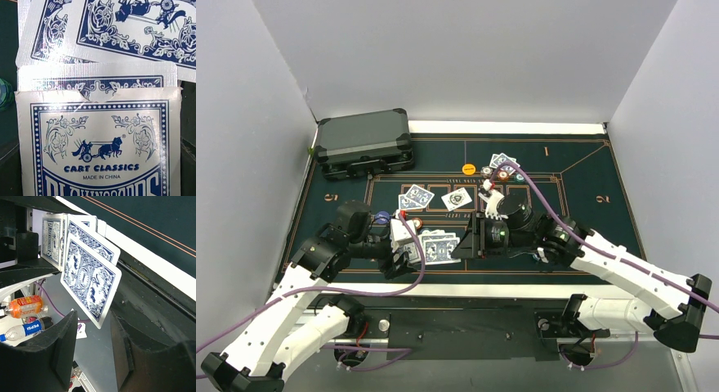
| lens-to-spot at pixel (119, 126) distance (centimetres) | 10.3 |
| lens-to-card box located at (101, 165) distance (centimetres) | 10.3 |
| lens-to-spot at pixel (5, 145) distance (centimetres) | 11.0 |
